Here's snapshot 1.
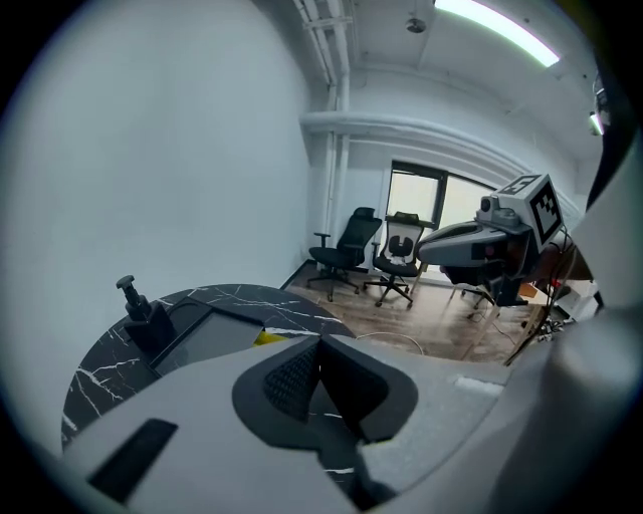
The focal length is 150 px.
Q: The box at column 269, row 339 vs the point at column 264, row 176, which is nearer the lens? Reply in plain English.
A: The box at column 269, row 339, by the look of it.
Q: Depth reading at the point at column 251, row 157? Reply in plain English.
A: Roughly 0.871 m.
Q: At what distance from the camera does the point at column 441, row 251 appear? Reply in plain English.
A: Somewhere near 0.139 m.
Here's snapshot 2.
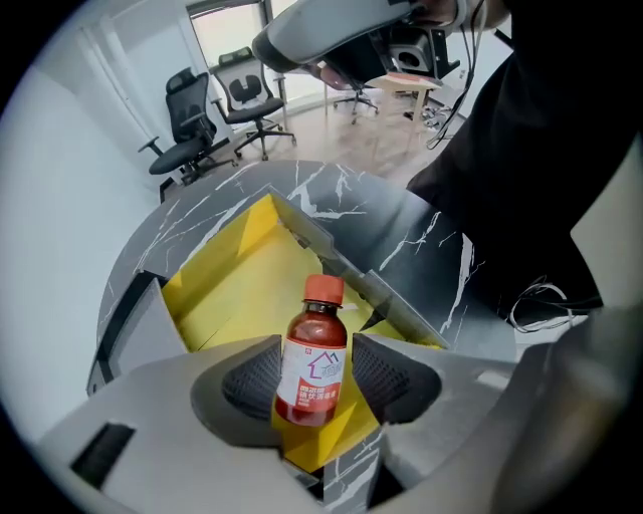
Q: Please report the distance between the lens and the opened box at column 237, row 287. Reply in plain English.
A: Roughly 0.141 m from the viewpoint.
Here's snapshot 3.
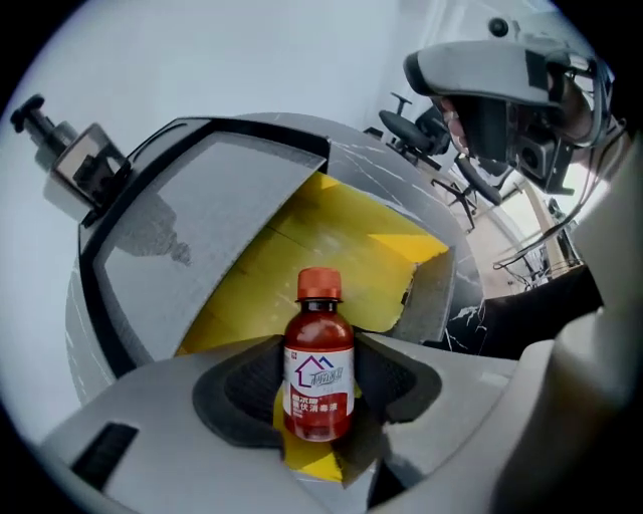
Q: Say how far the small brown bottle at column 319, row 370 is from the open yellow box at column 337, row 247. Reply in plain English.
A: My estimate is 0.101 m.
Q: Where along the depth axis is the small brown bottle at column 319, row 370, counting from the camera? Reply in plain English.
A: The small brown bottle at column 319, row 370 sits about 0.071 m away.
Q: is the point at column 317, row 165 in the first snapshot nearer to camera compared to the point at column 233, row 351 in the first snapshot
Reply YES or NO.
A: NO
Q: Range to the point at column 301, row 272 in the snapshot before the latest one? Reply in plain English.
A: That's 0.148 m.
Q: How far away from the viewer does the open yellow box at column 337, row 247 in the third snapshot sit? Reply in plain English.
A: Close to 0.142 m.
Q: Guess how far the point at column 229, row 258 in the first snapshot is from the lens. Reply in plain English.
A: Its depth is about 0.849 m.
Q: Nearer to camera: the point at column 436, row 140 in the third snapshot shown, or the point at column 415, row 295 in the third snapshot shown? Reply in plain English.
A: The point at column 415, row 295 in the third snapshot shown is nearer.
